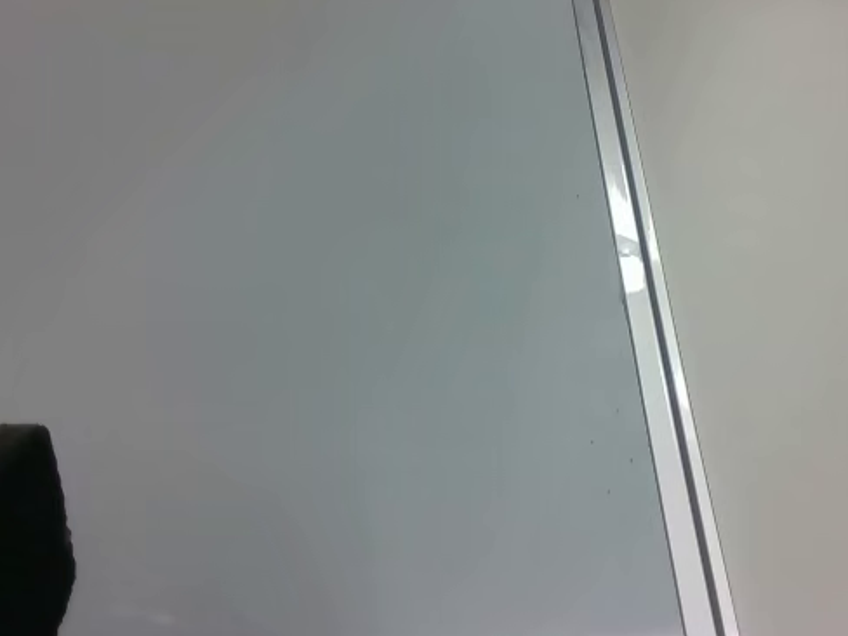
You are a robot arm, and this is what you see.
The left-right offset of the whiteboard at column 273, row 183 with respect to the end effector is 8.6 centimetres left.
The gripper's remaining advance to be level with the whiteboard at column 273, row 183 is 35.4 centimetres.
